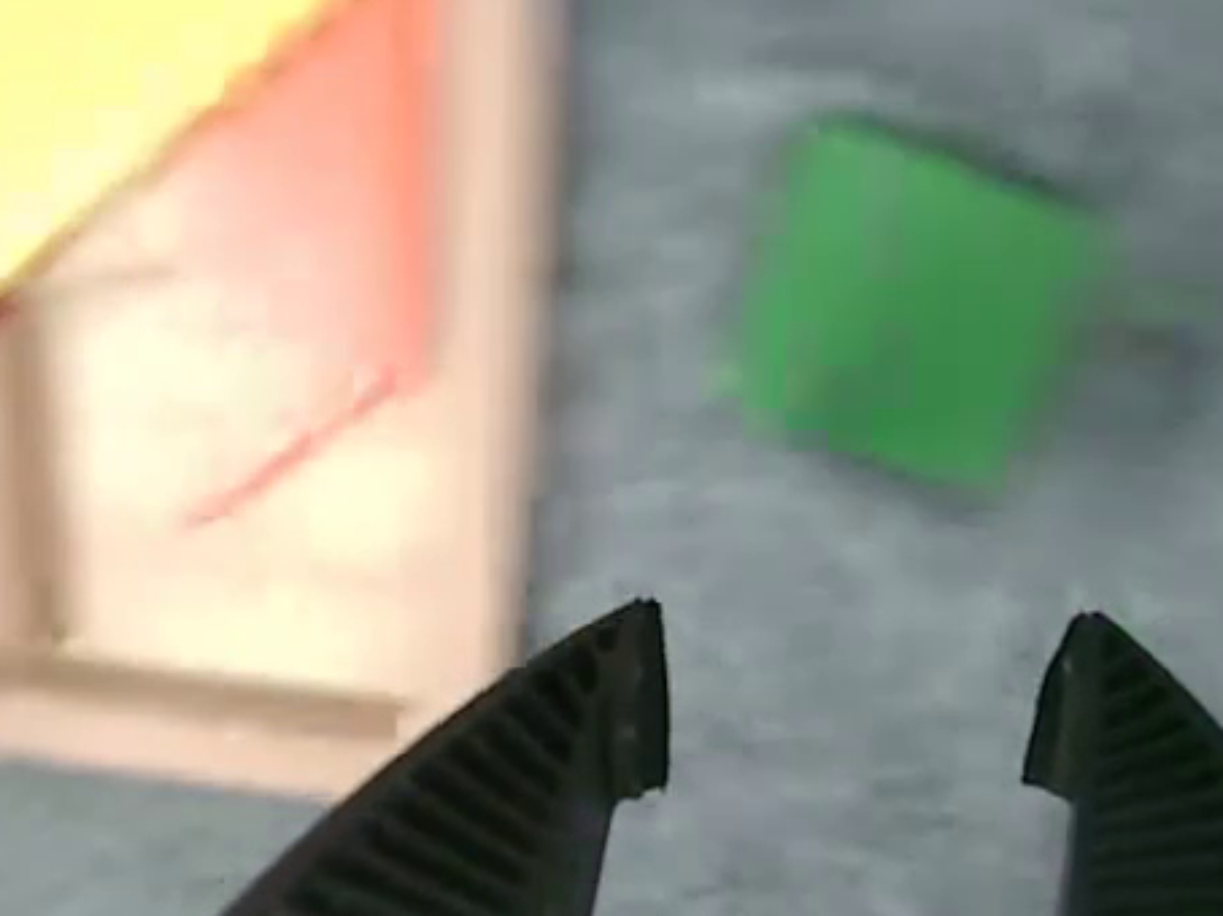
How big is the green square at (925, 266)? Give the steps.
Real span: about 3.8 cm
Edges: (857, 456), (963, 164)
Apparent span = sqrt((963 - 857)^2 + (456 - 164)^2) = 311 px
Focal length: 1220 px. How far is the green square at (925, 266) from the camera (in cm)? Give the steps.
Depth = focal length * real span / apparent span = 1220 * 3.8 / 311 = 14.9 cm
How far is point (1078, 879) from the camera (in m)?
0.09
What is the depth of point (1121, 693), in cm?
11.0
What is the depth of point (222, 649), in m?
0.17
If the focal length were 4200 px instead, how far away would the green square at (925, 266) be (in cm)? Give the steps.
Depth = focal length * real span / apparent span = 4200 * 3.8 / 311 = 51.3 cm
